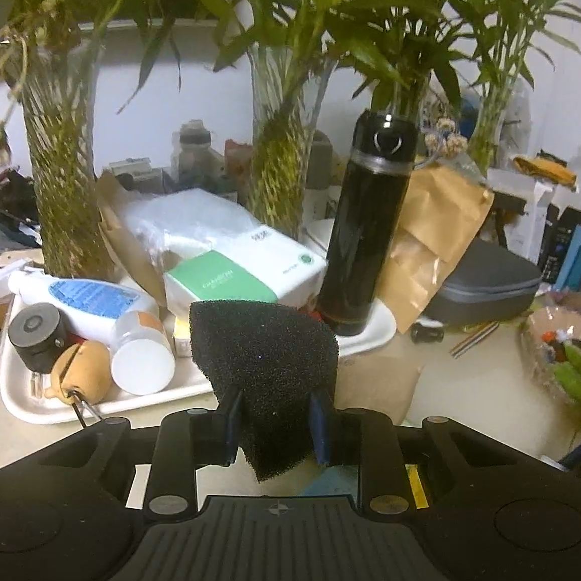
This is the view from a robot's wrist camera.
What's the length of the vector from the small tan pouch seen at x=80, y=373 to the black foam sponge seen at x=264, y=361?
0.191 meters
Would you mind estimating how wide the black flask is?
0.061 meters
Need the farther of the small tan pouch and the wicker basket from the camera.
the wicker basket
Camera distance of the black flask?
0.351 meters
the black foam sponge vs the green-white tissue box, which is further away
the green-white tissue box
